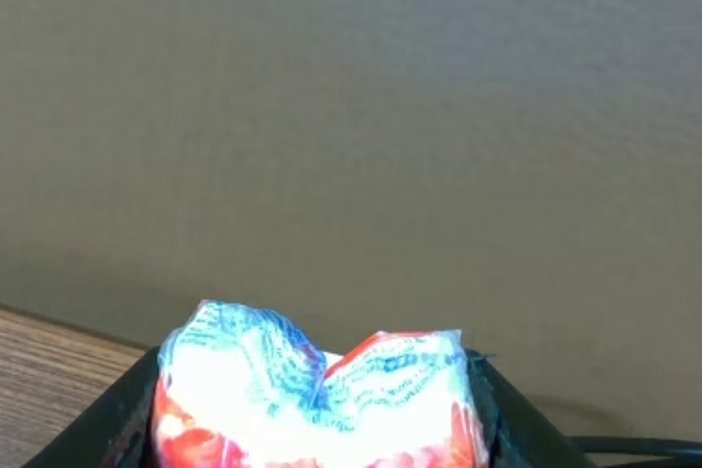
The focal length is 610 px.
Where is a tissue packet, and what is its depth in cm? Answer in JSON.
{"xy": [283, 418], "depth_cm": 7.4}
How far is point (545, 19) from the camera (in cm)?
17.2
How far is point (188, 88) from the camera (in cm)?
20.3
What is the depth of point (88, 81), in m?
0.209
